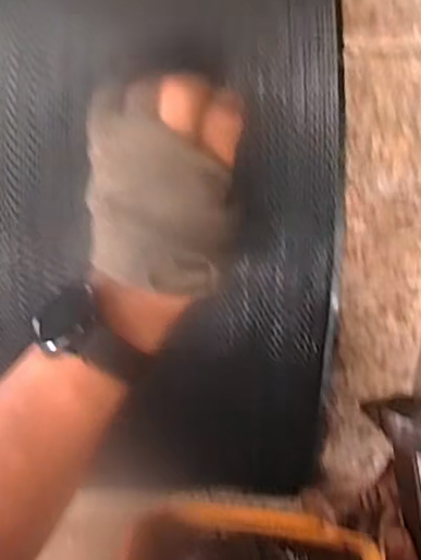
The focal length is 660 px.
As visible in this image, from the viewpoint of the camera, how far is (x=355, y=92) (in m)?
0.447

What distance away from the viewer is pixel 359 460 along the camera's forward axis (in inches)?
21.55

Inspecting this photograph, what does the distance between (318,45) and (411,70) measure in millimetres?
65

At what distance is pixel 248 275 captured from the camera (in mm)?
457

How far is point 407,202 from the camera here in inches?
17.70

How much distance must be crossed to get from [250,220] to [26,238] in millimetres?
155

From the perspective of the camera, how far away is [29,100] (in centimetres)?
44.9

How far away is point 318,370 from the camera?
19.00 inches

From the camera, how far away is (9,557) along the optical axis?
368 millimetres

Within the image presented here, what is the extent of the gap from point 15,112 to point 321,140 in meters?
0.208

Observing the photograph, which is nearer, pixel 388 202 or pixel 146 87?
pixel 146 87

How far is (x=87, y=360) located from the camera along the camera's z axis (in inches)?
14.84

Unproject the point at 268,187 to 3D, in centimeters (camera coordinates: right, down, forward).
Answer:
(3.8, -6.2, 44.5)

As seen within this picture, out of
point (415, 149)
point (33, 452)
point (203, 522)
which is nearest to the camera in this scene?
point (33, 452)

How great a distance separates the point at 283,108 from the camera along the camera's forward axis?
444mm

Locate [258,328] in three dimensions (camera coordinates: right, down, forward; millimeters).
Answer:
(34, 35, 471)

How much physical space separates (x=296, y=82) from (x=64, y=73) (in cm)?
15.7

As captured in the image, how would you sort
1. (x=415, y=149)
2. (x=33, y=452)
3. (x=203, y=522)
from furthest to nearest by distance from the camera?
(x=203, y=522), (x=415, y=149), (x=33, y=452)

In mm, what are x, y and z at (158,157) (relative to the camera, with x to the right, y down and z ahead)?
(-30, -69, 373)

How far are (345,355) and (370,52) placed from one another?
0.209m

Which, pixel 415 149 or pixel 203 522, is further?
pixel 203 522

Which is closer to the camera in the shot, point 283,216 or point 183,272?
point 183,272

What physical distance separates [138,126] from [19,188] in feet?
0.391
